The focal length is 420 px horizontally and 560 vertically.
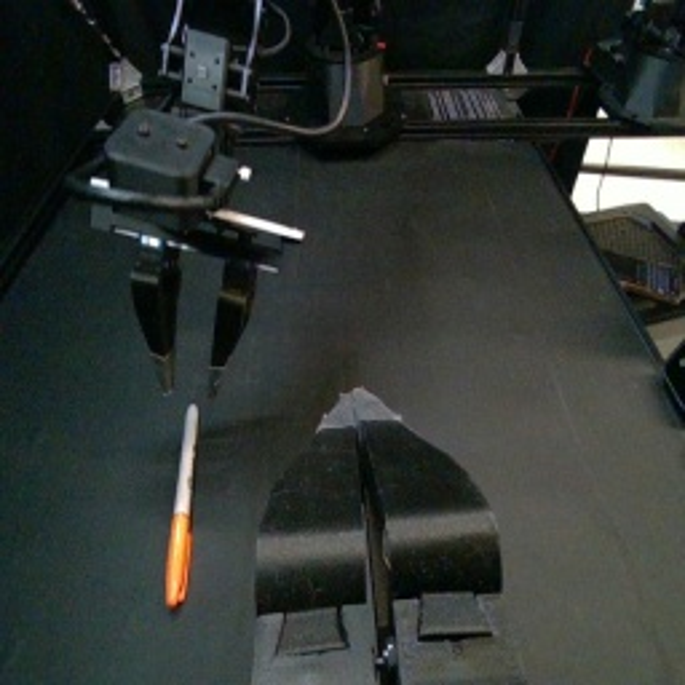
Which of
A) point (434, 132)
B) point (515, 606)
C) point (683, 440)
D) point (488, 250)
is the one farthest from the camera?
point (434, 132)

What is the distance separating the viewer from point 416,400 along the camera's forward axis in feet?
1.41

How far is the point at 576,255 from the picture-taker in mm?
547

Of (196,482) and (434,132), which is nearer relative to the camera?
(196,482)

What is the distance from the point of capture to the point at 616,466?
38.4 cm

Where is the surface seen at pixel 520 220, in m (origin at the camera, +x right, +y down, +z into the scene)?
(0.252, -0.134, 0.589)

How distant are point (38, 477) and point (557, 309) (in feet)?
1.85

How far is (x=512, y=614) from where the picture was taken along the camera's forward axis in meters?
0.32

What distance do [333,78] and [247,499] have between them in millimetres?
523

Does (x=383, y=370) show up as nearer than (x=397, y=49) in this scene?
Yes

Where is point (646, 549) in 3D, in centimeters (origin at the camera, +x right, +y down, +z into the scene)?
(25.2, 12.6, 34.3)

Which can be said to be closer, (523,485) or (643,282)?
(523,485)

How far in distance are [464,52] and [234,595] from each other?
87.5 centimetres

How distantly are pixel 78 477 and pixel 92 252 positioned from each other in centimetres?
27.7

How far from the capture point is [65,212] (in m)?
0.62

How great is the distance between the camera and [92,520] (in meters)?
0.36

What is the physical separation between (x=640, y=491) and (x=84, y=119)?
88.3 cm

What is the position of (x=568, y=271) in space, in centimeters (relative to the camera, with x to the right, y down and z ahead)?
(28.9, -7.2, 53.0)

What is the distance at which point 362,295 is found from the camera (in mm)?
512

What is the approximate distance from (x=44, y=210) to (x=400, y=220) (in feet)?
1.72

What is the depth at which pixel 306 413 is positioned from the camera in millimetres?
422

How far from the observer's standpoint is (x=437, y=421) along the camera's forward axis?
41.4 cm

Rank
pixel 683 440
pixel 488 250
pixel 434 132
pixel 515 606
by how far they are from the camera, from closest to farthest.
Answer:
pixel 515 606
pixel 683 440
pixel 488 250
pixel 434 132
